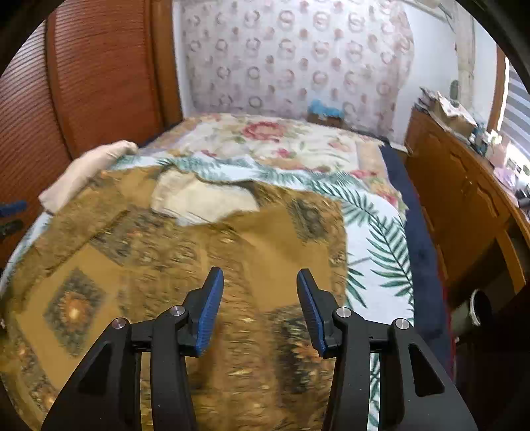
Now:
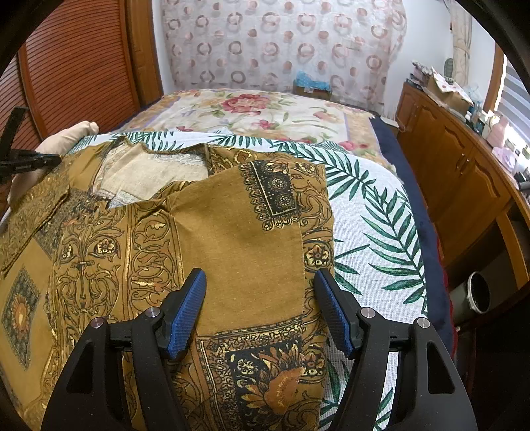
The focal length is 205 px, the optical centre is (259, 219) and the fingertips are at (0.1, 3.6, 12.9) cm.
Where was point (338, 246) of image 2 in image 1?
[350, 257]
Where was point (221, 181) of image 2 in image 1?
[273, 212]
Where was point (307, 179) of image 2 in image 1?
[331, 213]
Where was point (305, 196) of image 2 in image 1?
[329, 224]
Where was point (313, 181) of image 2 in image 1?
[335, 214]
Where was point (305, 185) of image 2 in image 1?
[329, 216]
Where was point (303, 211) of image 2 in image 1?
[328, 234]
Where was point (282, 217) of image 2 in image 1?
[314, 238]
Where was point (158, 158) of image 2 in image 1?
[211, 187]
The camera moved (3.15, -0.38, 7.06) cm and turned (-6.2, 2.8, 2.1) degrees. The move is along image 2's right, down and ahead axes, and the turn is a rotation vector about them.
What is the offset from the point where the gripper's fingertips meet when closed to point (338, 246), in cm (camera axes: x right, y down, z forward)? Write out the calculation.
In image 1: (350, 257)
Lens distortion: too large to triangulate
Depth by eye ~ 13.9 cm
Right of the camera ~ 5.7 cm
Down from the camera ~ 1.9 cm
From the fingertips = (right, down, depth) - fingertips = (5.7, 1.9, 13.9) - (0.1, 3.6, 12.9) = (5.6, -1.7, 1.0) cm
If I closed now, would that point be between the fingertips? no
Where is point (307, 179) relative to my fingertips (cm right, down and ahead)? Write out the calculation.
In image 1: (331, 213)
Lens distortion: too large to triangulate
Depth by eye ~ 14.9 cm
Right of the camera = (x - centre x) * depth / focal length = (307 - 259) * 14.9 / 205 = 3.5 cm
Down from the camera = (y - centre y) * depth / focal length = (179 - 219) * 14.9 / 205 = -2.9 cm
From the fingertips = (right, down, depth) - fingertips = (3.5, -2.9, 14.9) - (0.1, 3.6, 12.9) = (3.4, -6.5, 2.0) cm
If I closed now, would that point be between the fingertips? no
